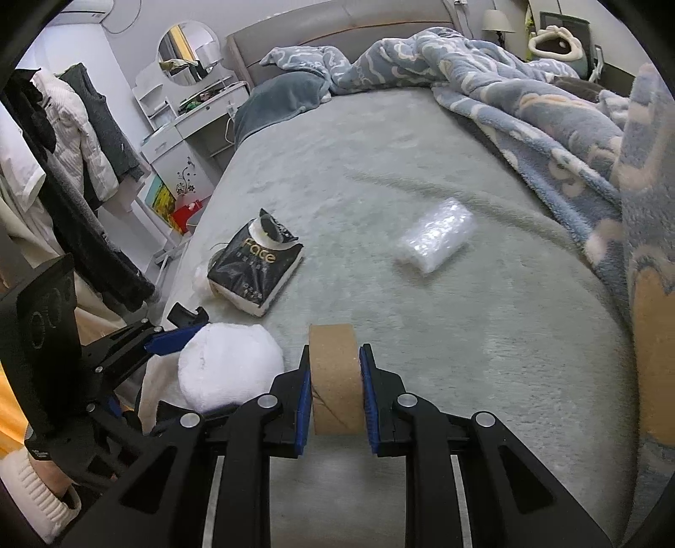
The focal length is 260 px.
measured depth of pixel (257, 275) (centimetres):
19.5
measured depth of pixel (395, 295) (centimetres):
17.4
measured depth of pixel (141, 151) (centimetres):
111.7
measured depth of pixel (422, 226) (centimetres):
17.2
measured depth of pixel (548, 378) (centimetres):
10.1
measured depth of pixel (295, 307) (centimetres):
19.5
